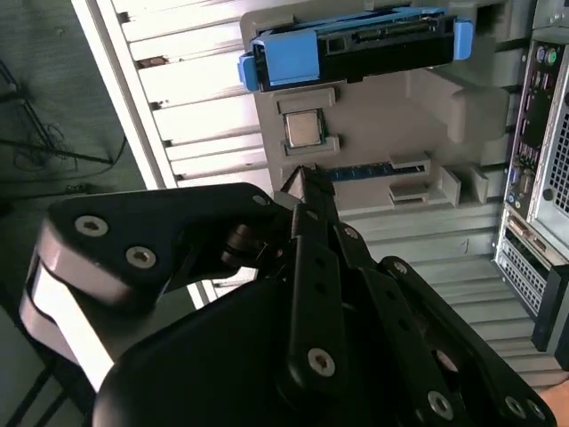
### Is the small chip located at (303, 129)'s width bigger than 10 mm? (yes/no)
yes

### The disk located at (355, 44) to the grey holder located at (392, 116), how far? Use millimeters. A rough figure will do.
approximately 179 mm

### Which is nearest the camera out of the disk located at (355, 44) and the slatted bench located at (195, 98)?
the disk

